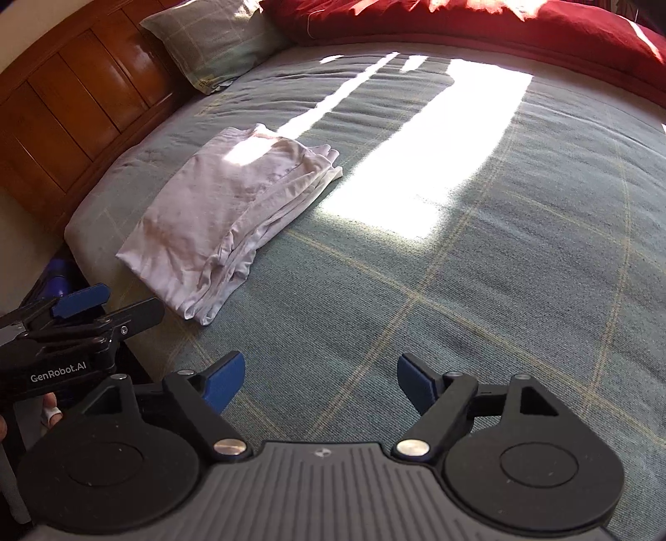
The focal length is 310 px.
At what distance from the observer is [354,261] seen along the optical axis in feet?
0.882

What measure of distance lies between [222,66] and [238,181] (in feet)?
2.364

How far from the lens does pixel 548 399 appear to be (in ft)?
0.221

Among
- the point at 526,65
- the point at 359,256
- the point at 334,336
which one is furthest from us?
the point at 526,65

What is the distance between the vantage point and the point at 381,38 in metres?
0.631

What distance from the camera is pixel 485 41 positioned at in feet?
1.531

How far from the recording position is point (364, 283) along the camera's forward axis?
253 mm

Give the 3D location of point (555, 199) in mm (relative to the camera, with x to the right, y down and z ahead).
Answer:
(235, -83, 238)

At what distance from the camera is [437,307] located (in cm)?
22.4

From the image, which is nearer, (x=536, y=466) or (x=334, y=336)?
(x=536, y=466)

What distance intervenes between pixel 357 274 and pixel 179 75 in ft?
3.300

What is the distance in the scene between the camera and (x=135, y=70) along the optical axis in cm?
67.2

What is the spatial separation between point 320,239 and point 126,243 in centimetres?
29.4

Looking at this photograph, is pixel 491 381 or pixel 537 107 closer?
pixel 491 381

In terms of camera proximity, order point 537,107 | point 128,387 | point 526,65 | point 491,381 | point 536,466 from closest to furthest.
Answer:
1. point 536,466
2. point 128,387
3. point 491,381
4. point 537,107
5. point 526,65

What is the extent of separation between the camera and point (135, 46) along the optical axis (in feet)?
2.063

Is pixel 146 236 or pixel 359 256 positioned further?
pixel 146 236

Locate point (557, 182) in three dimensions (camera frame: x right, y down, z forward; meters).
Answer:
(0.250, -0.105, 0.247)

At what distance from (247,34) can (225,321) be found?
39.39 inches

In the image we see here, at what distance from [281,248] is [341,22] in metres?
0.804

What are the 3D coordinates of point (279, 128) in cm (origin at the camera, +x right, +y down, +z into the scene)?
(-6.9, -24.9, 45.7)

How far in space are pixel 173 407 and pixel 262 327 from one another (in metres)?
0.187

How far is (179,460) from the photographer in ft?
0.161
